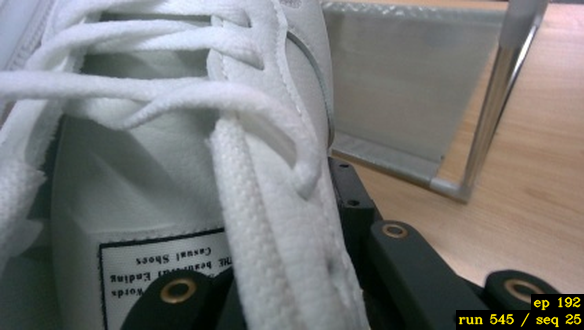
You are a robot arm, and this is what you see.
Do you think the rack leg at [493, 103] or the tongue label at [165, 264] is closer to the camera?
The tongue label.
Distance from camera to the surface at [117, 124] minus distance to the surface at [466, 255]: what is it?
-174 millimetres.
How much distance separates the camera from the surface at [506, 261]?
238 millimetres.
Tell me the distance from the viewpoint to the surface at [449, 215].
269 millimetres.
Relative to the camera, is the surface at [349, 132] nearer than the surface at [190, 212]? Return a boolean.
False
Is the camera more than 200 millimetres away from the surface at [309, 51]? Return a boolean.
False
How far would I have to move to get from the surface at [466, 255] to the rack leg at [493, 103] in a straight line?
136 millimetres.
